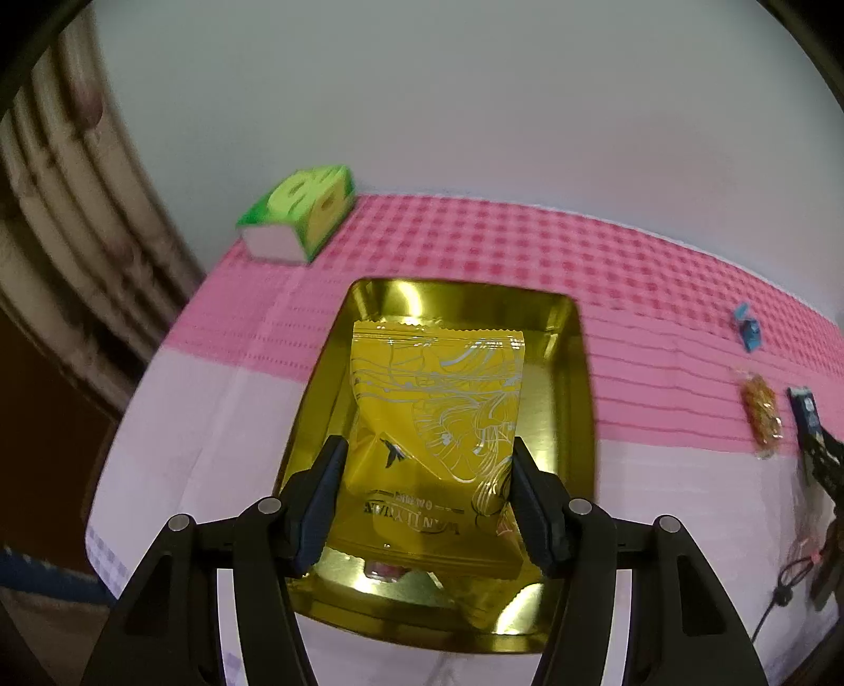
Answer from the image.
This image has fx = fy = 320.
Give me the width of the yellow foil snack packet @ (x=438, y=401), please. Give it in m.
~0.053 m.
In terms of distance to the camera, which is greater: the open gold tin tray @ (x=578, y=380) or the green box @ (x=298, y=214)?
The green box.
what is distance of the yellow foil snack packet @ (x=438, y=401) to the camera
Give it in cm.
~10.3 cm.
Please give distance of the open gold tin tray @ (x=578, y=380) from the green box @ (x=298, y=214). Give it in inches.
~12.1 in.
